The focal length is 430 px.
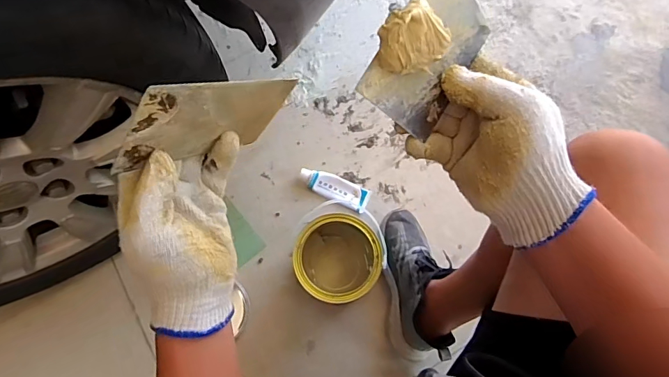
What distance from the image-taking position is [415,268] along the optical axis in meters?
0.79

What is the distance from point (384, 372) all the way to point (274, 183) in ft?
1.45

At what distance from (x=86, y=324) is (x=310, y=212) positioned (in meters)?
0.53

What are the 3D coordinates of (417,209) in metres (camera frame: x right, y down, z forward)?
(0.180, 0.045, 0.938)

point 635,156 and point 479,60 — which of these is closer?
point 479,60

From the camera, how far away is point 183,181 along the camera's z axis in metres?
0.38

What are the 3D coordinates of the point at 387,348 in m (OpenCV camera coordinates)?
(0.104, 0.311, 0.837)

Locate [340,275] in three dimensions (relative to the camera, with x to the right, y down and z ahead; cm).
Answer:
(1.2, 17.9, 89.0)

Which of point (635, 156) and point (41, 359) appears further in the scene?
point (41, 359)

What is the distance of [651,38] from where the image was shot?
42.57 inches

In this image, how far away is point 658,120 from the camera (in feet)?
3.33

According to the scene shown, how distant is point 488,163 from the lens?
32.7 centimetres

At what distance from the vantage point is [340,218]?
76.7 cm

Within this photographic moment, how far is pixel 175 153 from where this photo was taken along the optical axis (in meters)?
0.35

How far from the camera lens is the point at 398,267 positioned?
81.5 cm

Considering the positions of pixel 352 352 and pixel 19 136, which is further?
pixel 352 352

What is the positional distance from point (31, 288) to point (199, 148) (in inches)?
25.42

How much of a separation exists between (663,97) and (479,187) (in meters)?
0.99

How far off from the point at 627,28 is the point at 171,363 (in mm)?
1263

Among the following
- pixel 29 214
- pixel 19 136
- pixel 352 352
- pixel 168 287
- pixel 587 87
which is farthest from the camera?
pixel 587 87

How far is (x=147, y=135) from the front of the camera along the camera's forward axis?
11.89 inches

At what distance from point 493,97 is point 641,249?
0.16m

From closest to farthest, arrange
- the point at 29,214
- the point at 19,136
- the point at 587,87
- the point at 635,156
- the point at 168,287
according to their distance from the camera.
the point at 168,287 < the point at 635,156 < the point at 19,136 < the point at 29,214 < the point at 587,87
